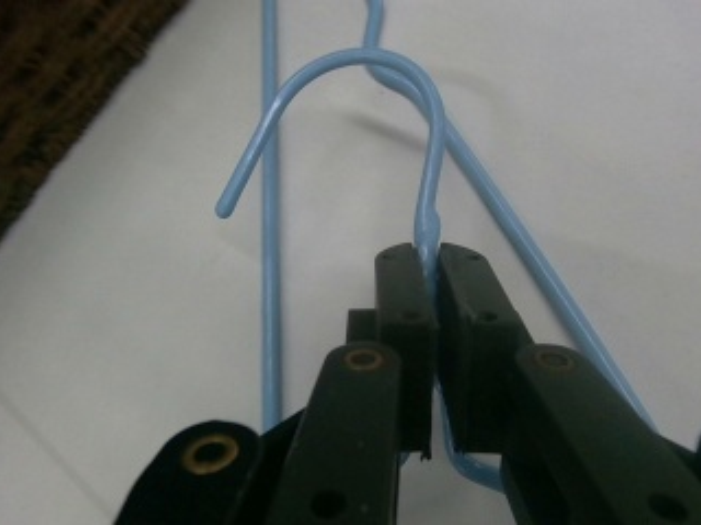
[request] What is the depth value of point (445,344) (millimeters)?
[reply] 85
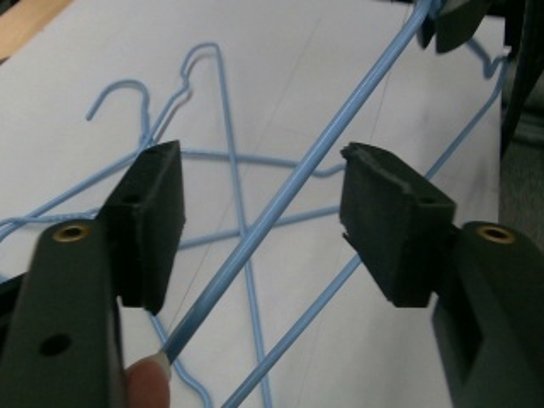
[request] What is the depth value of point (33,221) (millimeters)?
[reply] 272
